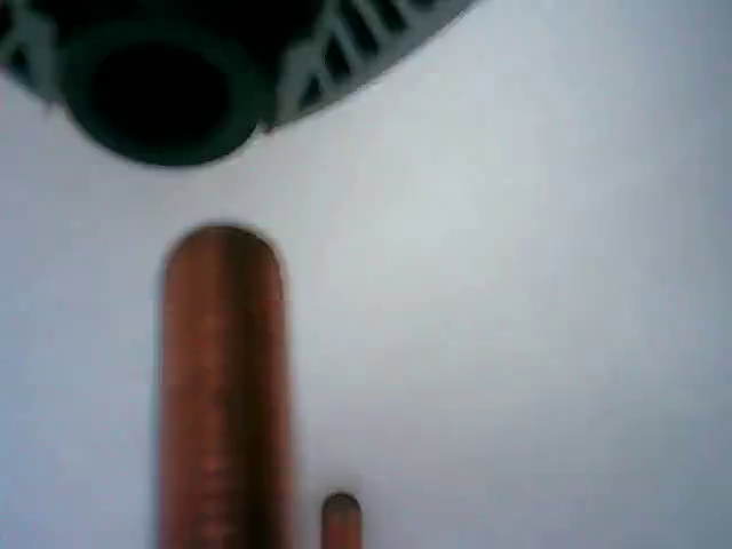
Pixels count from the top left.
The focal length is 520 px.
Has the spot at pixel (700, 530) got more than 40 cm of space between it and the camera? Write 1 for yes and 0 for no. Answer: 0
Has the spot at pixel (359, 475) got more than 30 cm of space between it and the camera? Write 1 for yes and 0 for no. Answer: 0
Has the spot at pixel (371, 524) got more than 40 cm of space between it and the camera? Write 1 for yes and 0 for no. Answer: 0
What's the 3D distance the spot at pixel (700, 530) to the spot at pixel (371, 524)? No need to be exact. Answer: roughly 13 cm
